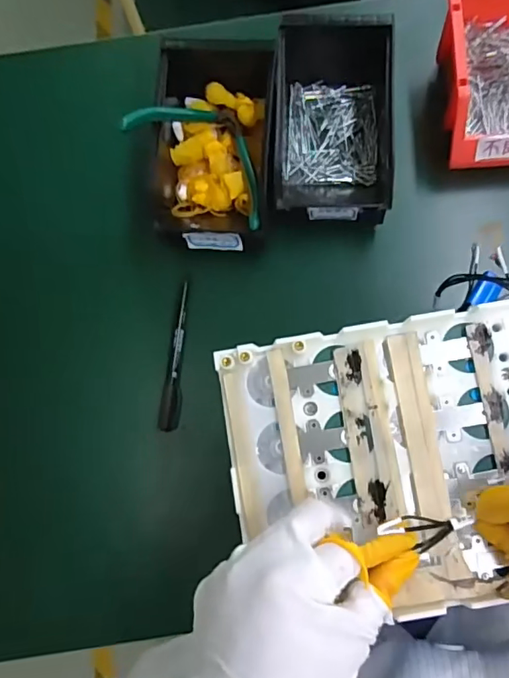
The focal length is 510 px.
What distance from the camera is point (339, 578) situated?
237 mm

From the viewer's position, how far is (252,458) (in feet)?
1.032

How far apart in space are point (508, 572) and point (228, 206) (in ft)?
1.287

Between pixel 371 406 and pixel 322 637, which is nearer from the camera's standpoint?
pixel 322 637

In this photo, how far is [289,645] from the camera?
0.219 meters

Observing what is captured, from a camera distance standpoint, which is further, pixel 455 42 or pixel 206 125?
pixel 206 125

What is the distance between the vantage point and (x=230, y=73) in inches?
20.31

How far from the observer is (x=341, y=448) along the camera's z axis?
31.1 centimetres

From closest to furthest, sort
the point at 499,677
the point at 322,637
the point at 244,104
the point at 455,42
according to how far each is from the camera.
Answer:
the point at 322,637 < the point at 499,677 < the point at 455,42 < the point at 244,104

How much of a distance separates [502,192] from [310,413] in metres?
0.363

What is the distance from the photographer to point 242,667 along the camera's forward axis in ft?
0.728

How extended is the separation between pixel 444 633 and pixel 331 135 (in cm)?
47.1

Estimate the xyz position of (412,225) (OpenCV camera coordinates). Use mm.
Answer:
(163, -113, 514)

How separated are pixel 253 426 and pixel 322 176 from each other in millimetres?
304

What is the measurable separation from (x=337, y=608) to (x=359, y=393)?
128 mm

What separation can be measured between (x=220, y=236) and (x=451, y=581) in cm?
34.6

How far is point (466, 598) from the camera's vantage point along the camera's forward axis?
0.887ft

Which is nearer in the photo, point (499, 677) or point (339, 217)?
point (499, 677)

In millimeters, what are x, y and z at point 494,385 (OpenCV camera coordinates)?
(153, 30, 307)

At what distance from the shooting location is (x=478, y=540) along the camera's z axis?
284mm

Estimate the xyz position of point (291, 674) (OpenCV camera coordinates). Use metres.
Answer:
(0.018, 0.153, 0.220)

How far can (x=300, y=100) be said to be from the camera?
21.28 inches

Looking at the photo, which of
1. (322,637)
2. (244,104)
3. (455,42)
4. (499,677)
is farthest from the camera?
(244,104)
